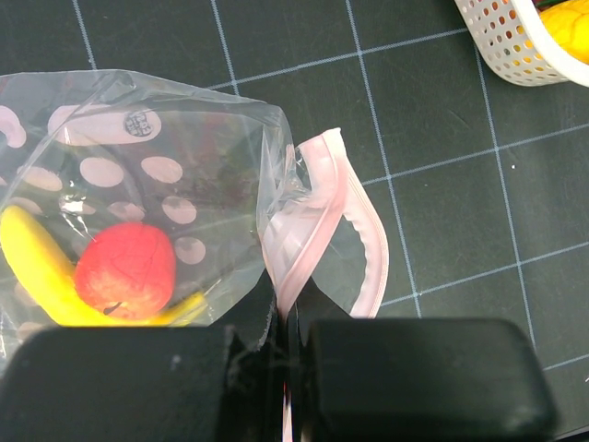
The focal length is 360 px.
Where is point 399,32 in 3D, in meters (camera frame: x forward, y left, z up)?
(0.306, -0.089, 0.160)

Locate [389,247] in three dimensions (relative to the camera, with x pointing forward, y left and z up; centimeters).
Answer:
(31.8, -8.3, -2.4)

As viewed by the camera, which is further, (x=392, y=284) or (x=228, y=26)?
(x=392, y=284)

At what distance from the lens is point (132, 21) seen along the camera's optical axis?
28.3 cm

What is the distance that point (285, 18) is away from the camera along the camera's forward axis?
0.29 metres

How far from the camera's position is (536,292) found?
336mm

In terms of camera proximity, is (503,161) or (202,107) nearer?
(202,107)

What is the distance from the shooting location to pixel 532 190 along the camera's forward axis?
0.33 metres

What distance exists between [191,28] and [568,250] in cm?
38.9

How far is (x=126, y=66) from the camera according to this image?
0.28m

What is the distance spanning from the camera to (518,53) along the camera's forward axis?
262 mm

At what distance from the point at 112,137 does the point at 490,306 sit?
35.7 cm

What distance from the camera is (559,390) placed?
1.135 ft

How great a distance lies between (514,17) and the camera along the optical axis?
0.24 meters

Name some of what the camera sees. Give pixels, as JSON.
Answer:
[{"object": "yellow banana", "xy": [31, 267]}, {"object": "red strawberry", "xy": [125, 269]}, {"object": "clear zip-top bag", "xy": [175, 164]}]

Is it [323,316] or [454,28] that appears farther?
[454,28]

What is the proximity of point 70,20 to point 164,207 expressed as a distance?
16.0 centimetres

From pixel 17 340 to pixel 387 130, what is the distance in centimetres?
35.5
